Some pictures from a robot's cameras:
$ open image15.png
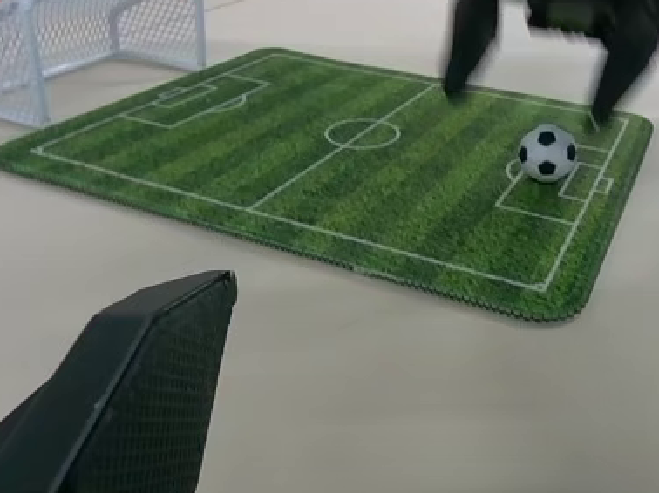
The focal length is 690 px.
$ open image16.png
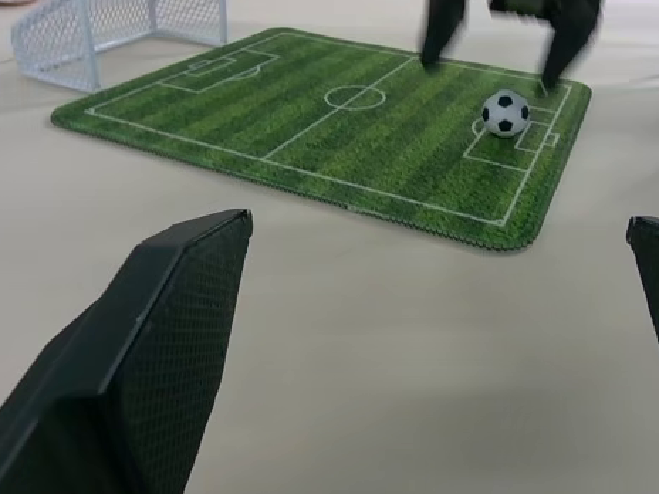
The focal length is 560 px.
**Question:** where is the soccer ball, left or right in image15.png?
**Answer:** right

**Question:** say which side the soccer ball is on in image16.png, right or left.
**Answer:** right

